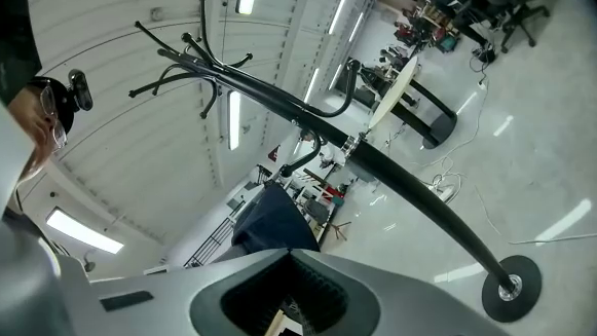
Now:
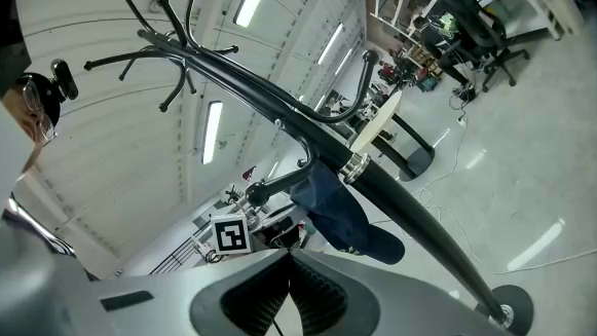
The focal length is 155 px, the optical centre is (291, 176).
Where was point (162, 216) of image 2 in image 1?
[199, 202]
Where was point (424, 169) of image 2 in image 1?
[447, 135]
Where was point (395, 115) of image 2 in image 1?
[413, 83]
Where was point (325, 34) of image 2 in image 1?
[331, 2]
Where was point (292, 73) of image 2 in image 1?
[304, 47]
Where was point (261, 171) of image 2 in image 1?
[286, 149]
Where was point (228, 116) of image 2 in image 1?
[247, 101]
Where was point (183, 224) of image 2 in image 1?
[218, 207]
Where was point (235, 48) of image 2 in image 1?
[249, 55]
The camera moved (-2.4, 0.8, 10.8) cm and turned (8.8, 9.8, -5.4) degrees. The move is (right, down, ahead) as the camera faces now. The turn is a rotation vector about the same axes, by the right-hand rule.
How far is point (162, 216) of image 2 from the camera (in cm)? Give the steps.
In image 1: (199, 202)
Lens distortion: too large to triangulate
Depth: about 282.0 cm
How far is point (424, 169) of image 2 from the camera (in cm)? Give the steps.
In image 1: (447, 135)
Lens distortion: too large to triangulate
Depth: about 140.7 cm
